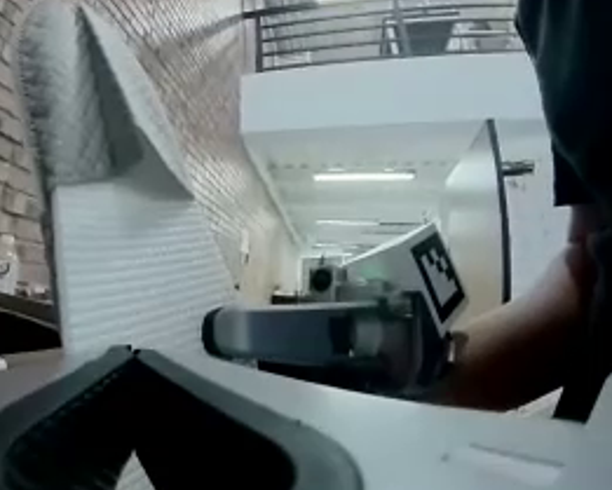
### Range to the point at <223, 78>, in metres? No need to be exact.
2.6

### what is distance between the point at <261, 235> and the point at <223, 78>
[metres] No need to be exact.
2.1

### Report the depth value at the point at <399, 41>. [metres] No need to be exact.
3.3

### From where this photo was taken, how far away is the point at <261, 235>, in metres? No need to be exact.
4.4

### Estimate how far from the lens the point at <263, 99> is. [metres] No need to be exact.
3.1

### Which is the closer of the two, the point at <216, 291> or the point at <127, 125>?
point at <127, 125>

